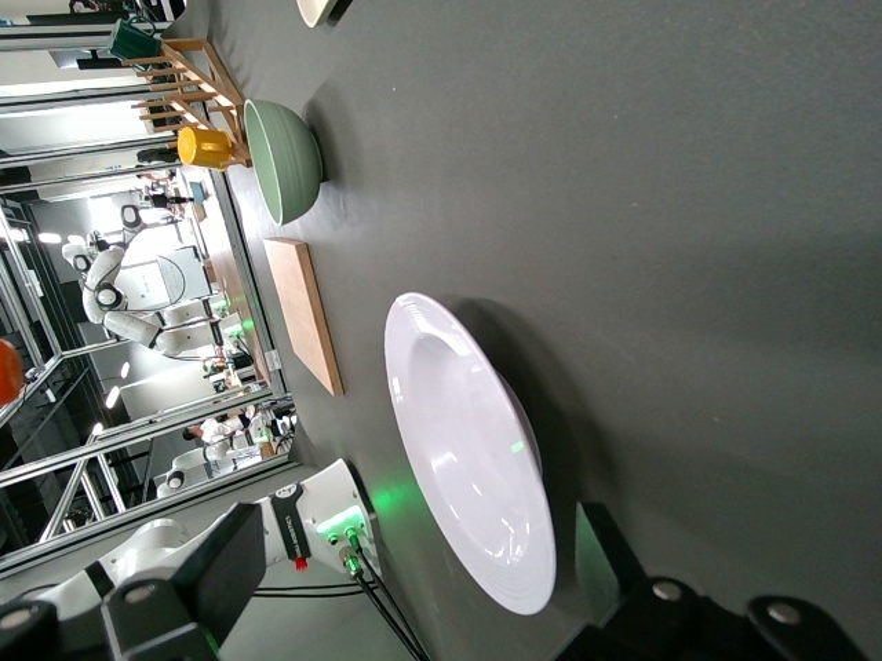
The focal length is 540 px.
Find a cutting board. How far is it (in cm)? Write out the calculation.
Location: (306, 316)
Edges: (284, 239), (320, 381)
Apparent span = √((320 - 284)² + (381 - 239)²) = 146 px
Actual span ≈ 24.2 cm
Distance = focal length · actual span / apparent span = 540 · 24.2 / 146 = 89.5 cm
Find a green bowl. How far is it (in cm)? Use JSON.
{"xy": [283, 160], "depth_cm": 52.4}
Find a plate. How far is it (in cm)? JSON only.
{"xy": [467, 455], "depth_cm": 40.3}
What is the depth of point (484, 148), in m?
0.285
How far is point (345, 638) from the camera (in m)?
0.889
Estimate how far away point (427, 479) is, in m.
0.439
